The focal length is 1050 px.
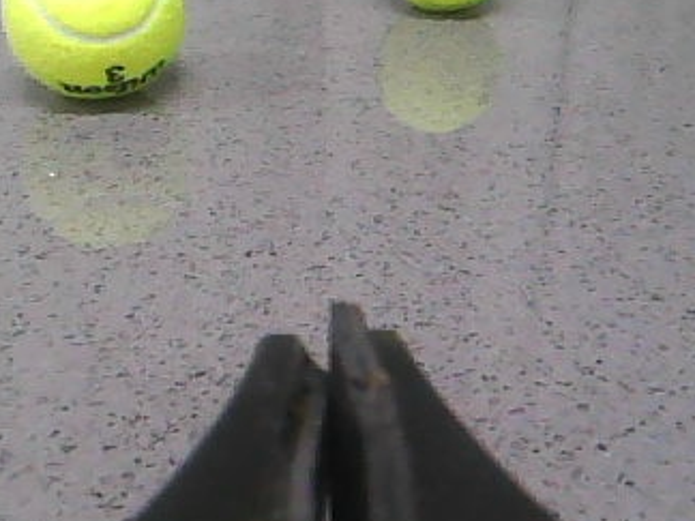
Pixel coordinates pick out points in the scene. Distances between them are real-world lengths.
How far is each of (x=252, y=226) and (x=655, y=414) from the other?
13.7 cm

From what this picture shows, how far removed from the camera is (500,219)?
1.095ft

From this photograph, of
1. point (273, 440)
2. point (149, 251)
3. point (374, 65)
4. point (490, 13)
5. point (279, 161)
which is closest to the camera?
point (273, 440)

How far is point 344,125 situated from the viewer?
402 millimetres

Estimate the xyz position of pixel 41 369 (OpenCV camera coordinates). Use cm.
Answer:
(-7.6, 2.7, 26.4)

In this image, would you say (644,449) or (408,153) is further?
(408,153)

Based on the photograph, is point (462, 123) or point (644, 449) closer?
point (644, 449)

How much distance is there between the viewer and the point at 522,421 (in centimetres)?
24.7

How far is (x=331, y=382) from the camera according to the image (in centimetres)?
11.6

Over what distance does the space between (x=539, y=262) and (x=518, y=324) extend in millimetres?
34

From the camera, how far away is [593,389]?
25.8cm

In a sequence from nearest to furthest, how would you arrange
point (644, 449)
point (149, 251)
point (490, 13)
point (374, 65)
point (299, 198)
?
point (644, 449)
point (149, 251)
point (299, 198)
point (374, 65)
point (490, 13)

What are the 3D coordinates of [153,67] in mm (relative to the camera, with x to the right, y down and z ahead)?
(-76, -75, 405)

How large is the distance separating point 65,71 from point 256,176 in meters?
0.089

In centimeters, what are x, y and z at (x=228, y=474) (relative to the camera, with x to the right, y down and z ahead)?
(-1.0, 1.8, 8.9)

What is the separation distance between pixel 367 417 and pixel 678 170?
29.3cm

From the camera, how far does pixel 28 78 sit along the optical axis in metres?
0.442

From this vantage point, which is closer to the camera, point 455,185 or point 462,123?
point 455,185

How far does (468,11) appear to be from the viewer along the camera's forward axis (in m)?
0.534

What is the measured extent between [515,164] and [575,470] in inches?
6.25

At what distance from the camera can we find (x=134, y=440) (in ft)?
0.788

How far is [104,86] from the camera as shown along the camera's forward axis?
1.299 feet

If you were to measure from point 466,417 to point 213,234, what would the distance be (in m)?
0.113
